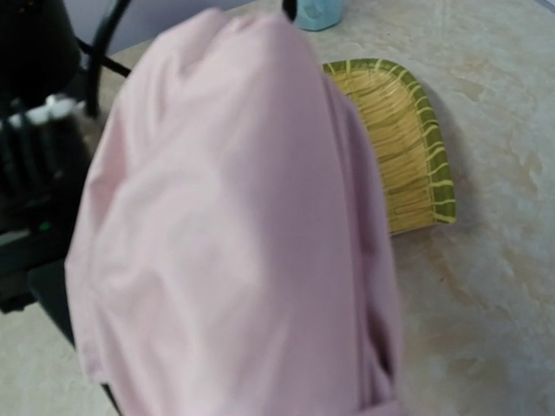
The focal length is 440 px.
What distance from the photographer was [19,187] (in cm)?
10.1

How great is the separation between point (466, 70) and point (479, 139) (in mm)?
107

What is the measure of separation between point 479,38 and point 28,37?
0.483 meters

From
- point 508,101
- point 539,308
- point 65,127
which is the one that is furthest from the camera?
point 508,101

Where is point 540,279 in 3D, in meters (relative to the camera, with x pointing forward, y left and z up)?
(0.290, -0.195, -0.052)

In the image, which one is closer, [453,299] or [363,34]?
[453,299]

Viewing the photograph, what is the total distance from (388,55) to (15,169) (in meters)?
0.463

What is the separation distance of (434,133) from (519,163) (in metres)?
0.085

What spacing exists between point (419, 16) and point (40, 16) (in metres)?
0.490

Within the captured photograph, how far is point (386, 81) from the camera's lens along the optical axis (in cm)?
41.6

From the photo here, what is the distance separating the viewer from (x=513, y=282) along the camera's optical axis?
29.4 cm

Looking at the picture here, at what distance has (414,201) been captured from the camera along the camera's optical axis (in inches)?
12.89

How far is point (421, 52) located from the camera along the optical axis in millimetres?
478

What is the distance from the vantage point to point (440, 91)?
431mm

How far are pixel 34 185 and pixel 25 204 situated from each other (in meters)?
0.016

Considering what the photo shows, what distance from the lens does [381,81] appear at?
419mm

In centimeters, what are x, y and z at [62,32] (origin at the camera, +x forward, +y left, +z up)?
(18.3, 9.7, 8.0)

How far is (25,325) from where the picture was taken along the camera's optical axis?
1.173 feet

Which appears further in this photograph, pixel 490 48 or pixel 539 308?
pixel 490 48

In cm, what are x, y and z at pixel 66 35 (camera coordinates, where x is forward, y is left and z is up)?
(18.8, 9.7, 8.1)

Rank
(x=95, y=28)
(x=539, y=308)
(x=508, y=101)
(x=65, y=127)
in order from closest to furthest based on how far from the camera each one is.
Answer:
(x=65, y=127), (x=539, y=308), (x=508, y=101), (x=95, y=28)

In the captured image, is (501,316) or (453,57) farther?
(453,57)

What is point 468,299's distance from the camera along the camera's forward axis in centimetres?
29.5
